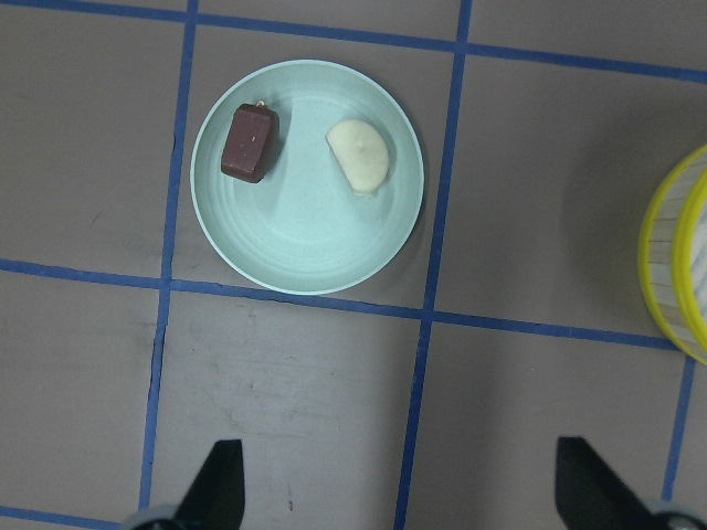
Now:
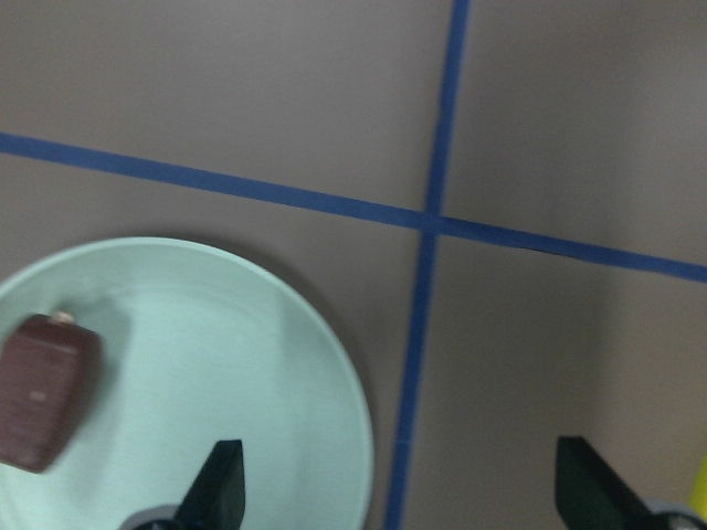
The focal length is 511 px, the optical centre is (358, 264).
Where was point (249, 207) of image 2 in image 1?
[350, 45]
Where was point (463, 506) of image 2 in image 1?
[484, 220]
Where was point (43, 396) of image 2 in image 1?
[254, 139]
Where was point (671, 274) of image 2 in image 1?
[626, 73]
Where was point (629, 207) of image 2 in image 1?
[596, 29]
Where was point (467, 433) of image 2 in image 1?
[486, 177]
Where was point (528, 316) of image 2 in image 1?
[525, 104]
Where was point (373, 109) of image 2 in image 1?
out of view
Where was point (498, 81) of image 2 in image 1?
out of view
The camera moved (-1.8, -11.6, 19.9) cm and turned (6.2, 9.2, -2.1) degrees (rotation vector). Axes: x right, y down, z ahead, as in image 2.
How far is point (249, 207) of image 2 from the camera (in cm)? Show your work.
Match in image 1: (350, 45)
Lens distortion: small
With the camera's turn undone = (350, 45) rotated by (-6.2, -9.2, 2.1) degrees = (276, 104)
Disparity in y = 104 − 207 = -103 px
Pixels from centre = 104 − 264 = -160 px
Depth = (focal length × move down − pixels from centre × move ahead) / disparity = (511 × (-11.6) − (-160) × 19.9) / (-103) = (-5927.6 − (-3184)) / (-103) = -2743.6 / (-103) = 26.6 cm
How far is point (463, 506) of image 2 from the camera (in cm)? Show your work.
Match in image 1: (484, 220)
Lens distortion: small
With the camera's turn undone = (484, 220) rotated by (-6.2, -9.2, 2.1) degrees = (400, 279)
Disparity in y = 279 − 506 = -227 px
Pixels from centre = 279 − 264 = 15 px
Depth = (focal length × move down − pixels from centre × move ahead) / disparity = (511 × (-11.6) − 15 × 19.9) / (-227) = (-5927.6 − 298.5) / (-227) = -6226.1 / (-227) = 27.4 cm
